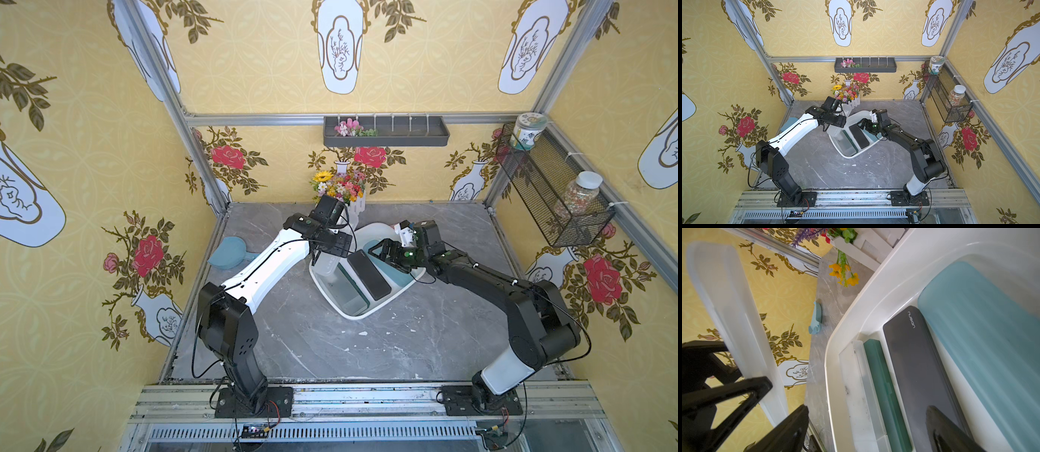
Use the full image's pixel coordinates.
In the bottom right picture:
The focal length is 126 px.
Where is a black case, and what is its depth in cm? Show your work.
Location: (920, 367)
Opposite edges: (898, 387), (944, 368)
Span in pixels = √((944 − 898)² + (387 − 368)²) = 50 px
Actual span ≈ 7.2 cm
Depth = focal length × actual span / span in pixels = 126 × 7.2 / 50 = 18.1 cm
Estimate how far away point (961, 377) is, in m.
0.17
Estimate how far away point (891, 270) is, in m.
0.18
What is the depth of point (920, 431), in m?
0.17
